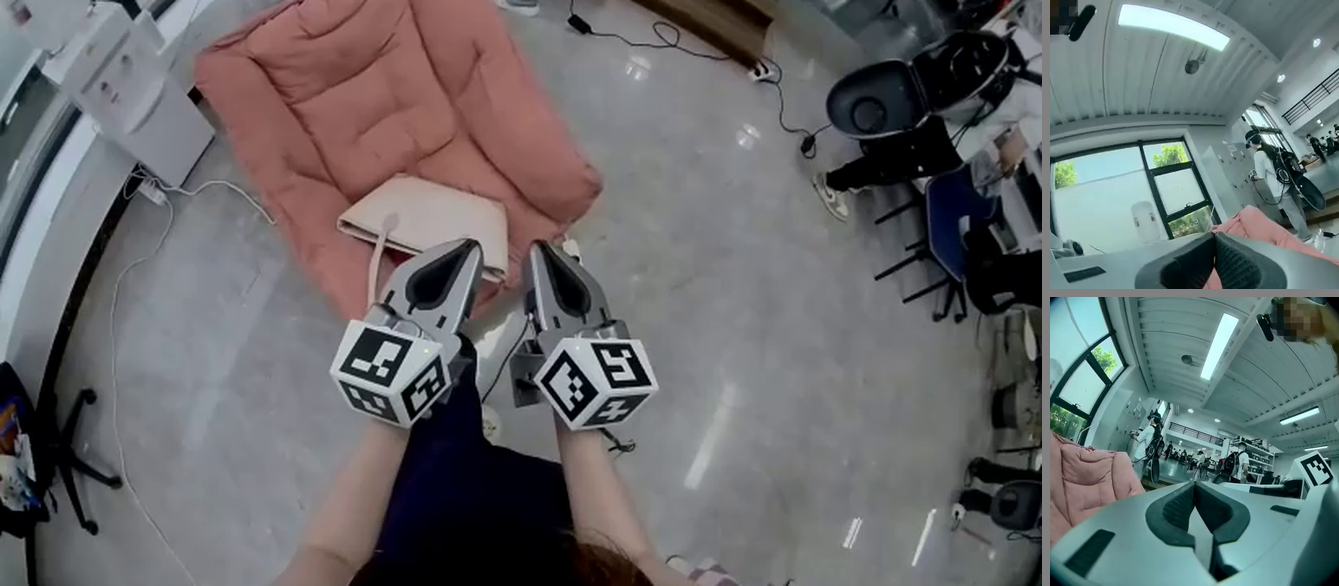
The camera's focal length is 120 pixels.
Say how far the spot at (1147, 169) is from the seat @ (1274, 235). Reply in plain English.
About 7.3 feet apart.
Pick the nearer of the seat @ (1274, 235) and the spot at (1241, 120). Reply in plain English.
The seat @ (1274, 235) is closest.
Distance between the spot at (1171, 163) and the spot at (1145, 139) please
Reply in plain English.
~2.5 feet
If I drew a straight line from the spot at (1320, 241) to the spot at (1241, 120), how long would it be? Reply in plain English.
Roughly 12.8 feet.
